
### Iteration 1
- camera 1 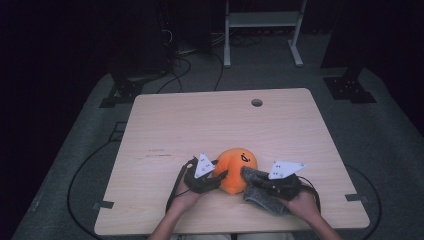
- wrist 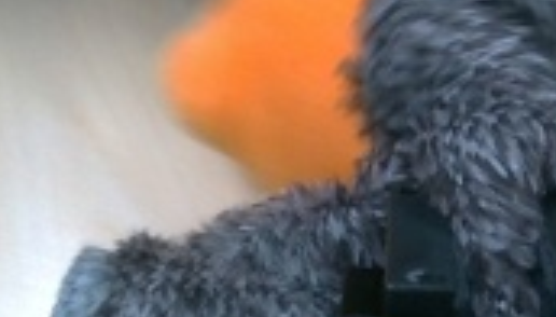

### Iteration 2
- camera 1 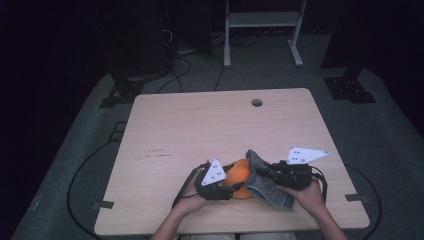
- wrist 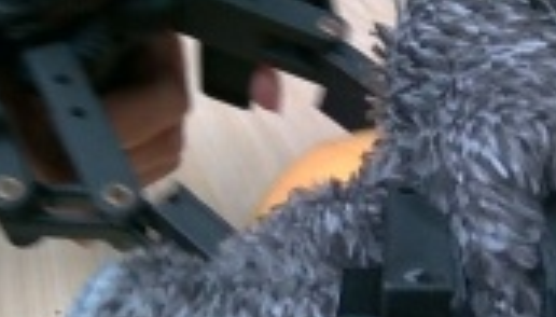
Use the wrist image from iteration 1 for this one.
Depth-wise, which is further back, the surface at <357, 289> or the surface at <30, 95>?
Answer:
That would be the surface at <30, 95>.
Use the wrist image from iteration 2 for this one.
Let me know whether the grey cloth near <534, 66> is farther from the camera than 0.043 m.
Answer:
Yes
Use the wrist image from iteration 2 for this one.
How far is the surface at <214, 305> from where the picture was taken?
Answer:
0.087 m from the camera.
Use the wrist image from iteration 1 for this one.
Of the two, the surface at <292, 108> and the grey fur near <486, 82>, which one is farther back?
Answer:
The surface at <292, 108> lies farther out.
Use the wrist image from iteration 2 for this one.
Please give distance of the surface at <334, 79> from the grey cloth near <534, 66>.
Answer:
0.110 m
